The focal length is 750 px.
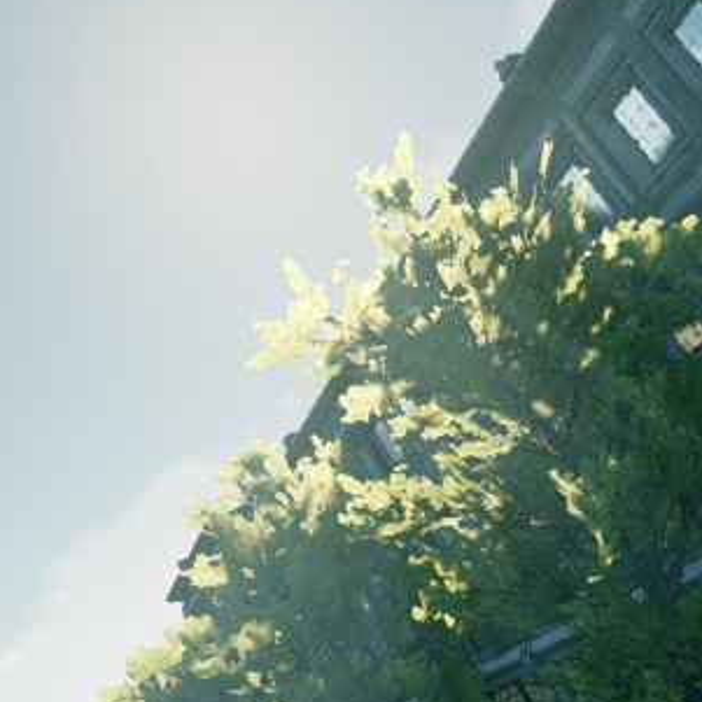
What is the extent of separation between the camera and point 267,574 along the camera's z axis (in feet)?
53.6

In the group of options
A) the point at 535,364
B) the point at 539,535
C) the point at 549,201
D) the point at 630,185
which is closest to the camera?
the point at 535,364

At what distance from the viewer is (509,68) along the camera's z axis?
596 inches

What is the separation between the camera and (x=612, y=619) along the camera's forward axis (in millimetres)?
8001

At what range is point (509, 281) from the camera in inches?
318

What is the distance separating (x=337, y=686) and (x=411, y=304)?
9683 mm

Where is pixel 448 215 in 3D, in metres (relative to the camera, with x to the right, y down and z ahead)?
(1.09, -1.41, 8.47)

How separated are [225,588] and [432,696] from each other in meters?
5.13

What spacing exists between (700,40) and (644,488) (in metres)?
8.58

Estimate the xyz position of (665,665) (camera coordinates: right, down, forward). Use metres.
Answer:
(3.66, 3.67, 8.13)

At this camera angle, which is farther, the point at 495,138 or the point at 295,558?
the point at 495,138

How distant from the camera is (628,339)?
8399 millimetres

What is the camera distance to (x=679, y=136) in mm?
13494

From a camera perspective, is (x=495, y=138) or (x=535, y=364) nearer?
(x=535, y=364)

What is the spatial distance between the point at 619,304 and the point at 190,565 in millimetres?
33628

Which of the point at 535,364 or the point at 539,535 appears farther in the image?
the point at 539,535

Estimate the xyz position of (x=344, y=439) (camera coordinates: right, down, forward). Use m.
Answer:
(-0.19, 3.06, 24.39)

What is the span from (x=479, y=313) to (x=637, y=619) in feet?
12.9

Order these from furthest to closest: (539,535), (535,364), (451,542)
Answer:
(451,542)
(539,535)
(535,364)

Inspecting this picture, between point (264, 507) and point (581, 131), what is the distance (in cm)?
1002

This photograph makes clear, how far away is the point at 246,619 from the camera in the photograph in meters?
15.7

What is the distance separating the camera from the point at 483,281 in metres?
8.87

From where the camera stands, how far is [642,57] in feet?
44.6
